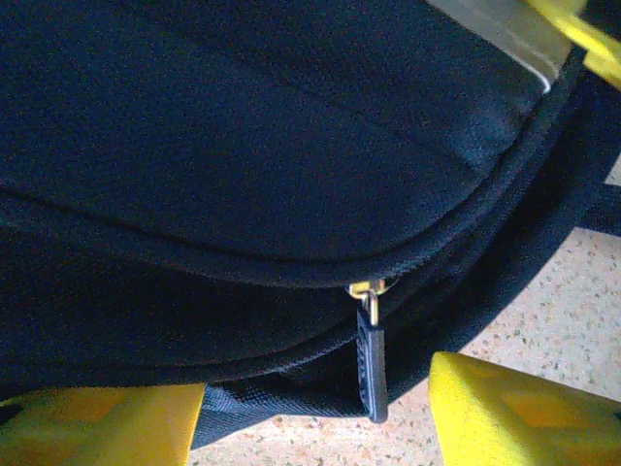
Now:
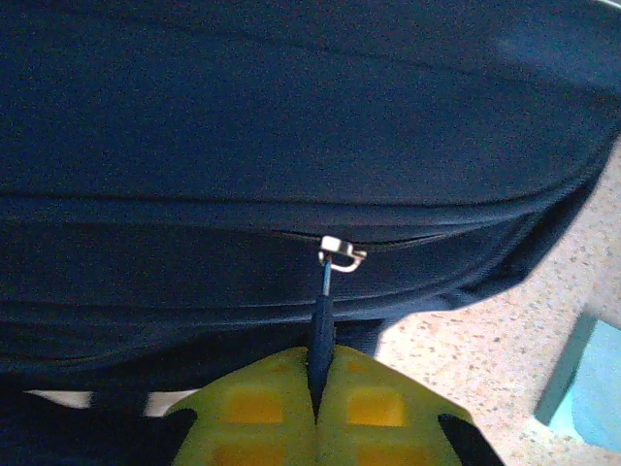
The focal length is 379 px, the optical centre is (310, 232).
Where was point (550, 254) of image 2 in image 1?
[509, 364]
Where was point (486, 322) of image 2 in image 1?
[406, 440]
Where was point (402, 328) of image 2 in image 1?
[279, 421]
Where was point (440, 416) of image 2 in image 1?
on the gripper
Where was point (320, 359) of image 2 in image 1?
on the gripper
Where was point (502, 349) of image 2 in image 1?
out of view
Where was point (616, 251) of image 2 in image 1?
[601, 380]
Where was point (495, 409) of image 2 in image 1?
out of view
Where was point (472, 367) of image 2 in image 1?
out of view
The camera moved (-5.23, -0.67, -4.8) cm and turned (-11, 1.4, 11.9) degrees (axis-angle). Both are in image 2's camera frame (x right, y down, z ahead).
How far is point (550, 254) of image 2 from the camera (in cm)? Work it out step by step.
Match in image 1: (509, 364)
Lens distortion: small
With the camera's turn undone = (509, 364) rotated by (11, -1.4, -11.9) degrees = (505, 246)
Disparity in x = 505 - 550 = -45 px
Pixels from centre = 505 - 310 = 195 px
Depth = (focal length × move right - pixels from centre × move ahead) / disparity = (379 × (-5.23) - 195 × (-4.8)) / (-45) = (-1982.17 - (-936)) / (-45) = -1046.17 / (-45) = 23.2 cm
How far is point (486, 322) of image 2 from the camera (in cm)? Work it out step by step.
Match in image 1: (406, 440)
Lens distortion: small
With the camera's turn undone = (406, 440) rotated by (11, -1.4, -11.9) degrees = (420, 332)
Disparity in x = 420 - 486 = -66 px
Pixels from centre = 420 - 310 = 110 px
Depth = (focal length × move right - pixels from centre × move ahead) / disparity = (379 × (-5.23) - 110 × (-4.8)) / (-66) = (-1982.17 - (-528)) / (-66) = -1454.17 / (-66) = 22.0 cm
